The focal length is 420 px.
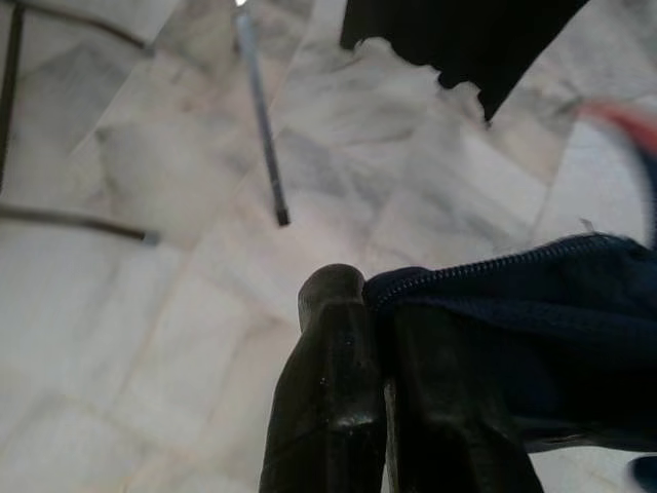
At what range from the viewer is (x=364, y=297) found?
7.5cm

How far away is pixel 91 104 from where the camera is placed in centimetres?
85.2

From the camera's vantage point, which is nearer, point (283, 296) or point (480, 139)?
point (283, 296)

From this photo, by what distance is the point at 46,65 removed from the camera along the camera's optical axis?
873mm

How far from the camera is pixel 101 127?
83.7 cm

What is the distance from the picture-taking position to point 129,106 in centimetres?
85.9

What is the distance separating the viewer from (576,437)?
10.8 centimetres

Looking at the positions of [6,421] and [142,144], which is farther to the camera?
[142,144]

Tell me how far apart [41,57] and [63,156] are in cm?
25.1

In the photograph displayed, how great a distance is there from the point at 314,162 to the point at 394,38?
0.283 meters

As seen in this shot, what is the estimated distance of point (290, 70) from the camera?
36.85 inches

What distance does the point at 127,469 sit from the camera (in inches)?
24.48

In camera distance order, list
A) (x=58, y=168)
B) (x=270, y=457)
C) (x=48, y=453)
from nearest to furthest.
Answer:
(x=270, y=457) → (x=48, y=453) → (x=58, y=168)

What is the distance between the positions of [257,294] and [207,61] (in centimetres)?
54.7

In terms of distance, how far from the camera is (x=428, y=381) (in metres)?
0.062

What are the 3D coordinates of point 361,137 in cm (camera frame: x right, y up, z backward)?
(5.9, 23.3, -88.7)

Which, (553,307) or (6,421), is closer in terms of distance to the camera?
(553,307)

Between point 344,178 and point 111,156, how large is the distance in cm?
46.5

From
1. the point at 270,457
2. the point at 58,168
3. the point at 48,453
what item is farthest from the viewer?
the point at 58,168

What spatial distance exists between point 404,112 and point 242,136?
1.174ft

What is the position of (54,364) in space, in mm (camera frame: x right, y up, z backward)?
(-449, -188, -664)

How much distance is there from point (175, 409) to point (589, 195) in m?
0.913

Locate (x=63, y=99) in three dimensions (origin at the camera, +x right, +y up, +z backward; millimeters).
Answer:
(-558, 304, -850)
